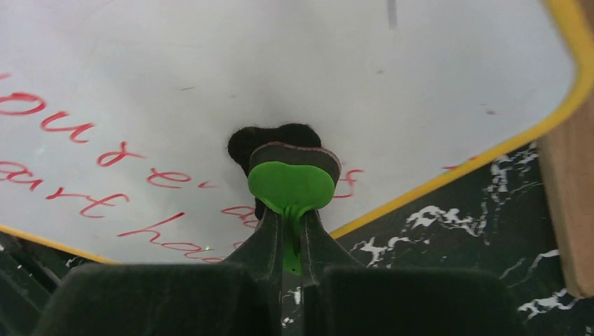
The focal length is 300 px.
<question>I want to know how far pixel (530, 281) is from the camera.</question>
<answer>Its depth is about 0.266 m.</answer>
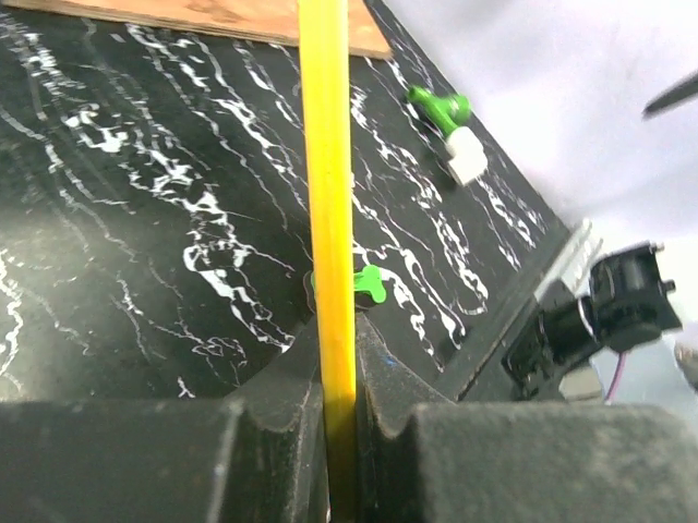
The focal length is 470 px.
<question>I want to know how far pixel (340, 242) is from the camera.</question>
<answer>Its depth is about 0.077 m.</answer>
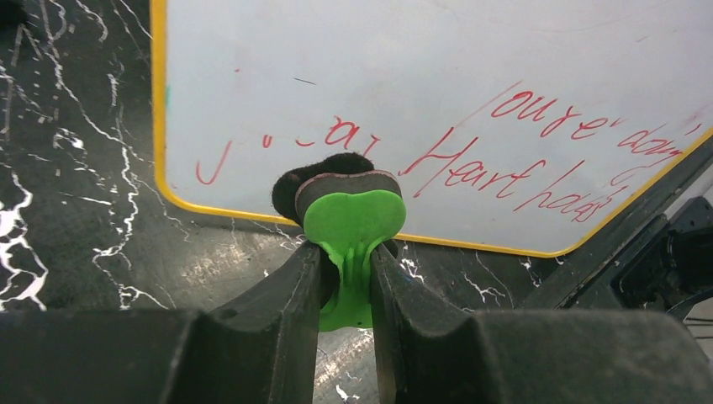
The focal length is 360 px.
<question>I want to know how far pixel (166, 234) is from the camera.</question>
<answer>Its depth is about 0.249 m.</answer>
